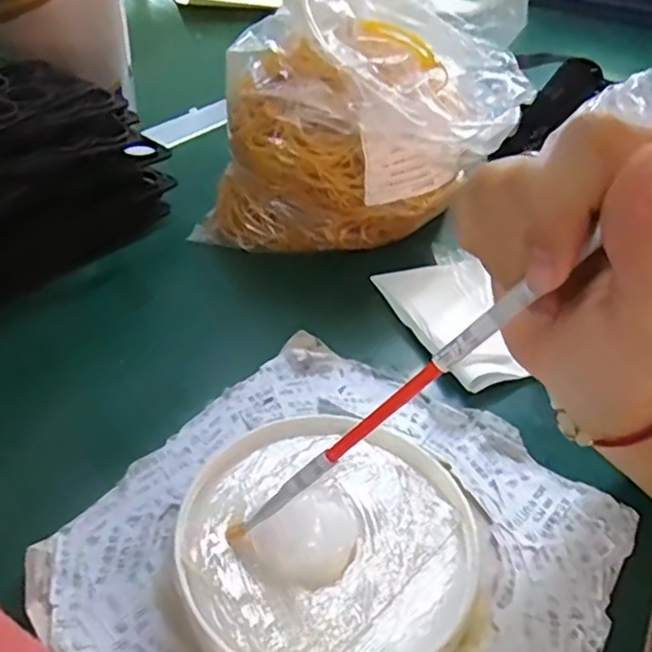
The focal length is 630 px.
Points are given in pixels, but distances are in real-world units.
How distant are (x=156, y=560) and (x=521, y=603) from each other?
14.8 centimetres

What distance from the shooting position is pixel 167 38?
2.853ft

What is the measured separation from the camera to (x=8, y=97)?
0.370 metres

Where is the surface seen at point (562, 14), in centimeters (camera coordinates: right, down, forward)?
(42.0, -55.3, 110.6)

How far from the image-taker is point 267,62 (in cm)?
39.6

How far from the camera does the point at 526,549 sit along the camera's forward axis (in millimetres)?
271

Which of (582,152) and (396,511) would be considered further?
(396,511)

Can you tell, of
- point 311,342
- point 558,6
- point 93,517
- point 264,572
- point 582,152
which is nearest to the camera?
point 582,152

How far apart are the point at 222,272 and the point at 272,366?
11.0cm

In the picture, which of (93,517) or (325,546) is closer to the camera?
(325,546)

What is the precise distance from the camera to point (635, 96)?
1.299ft

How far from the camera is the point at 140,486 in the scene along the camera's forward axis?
0.282 meters

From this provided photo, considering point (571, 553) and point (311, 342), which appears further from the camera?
point (311, 342)

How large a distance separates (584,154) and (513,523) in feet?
0.601

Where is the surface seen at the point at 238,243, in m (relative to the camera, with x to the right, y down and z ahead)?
(-0.060, -0.057, 0.435)

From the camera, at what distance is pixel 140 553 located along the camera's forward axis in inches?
10.17

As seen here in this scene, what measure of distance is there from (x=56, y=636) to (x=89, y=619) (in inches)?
0.47

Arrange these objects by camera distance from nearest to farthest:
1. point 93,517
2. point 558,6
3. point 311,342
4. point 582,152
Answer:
1. point 582,152
2. point 93,517
3. point 311,342
4. point 558,6

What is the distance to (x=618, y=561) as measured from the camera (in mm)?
270

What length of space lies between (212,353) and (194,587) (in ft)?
0.585

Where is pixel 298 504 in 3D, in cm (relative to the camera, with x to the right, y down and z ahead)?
(-1.1, 7.2, 25.5)

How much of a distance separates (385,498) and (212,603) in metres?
0.085

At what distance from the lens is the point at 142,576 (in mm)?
251
